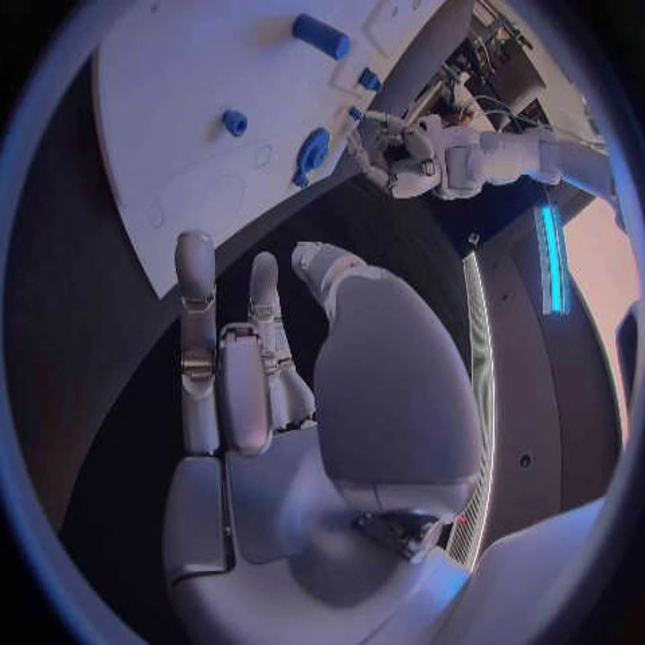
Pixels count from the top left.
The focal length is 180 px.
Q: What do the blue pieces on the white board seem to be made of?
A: Plastic
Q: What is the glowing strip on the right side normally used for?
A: Giving light
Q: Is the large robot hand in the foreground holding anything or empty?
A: Empty
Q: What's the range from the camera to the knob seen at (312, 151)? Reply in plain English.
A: 20.6 cm.
